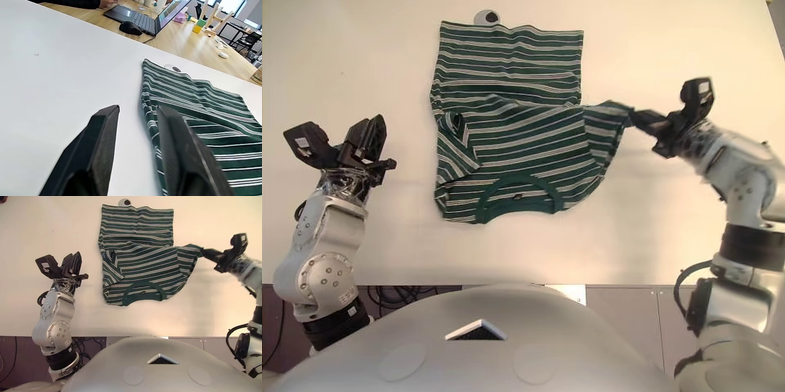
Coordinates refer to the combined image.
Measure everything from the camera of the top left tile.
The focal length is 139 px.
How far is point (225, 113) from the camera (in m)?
0.320
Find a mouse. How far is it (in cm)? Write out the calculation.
Pixel: (131, 28)
Opposite edges: (120, 25), (141, 30)
Size in the image = sqrt((141 - 120)^2 + (30 - 25)^2) = 22 px
Real size ≈ 8.1 cm
Distance = focal length * real size / size in the image = 139 * 8.1 / 22 = 51.2 cm
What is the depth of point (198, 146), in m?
0.060
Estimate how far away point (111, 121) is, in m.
0.076
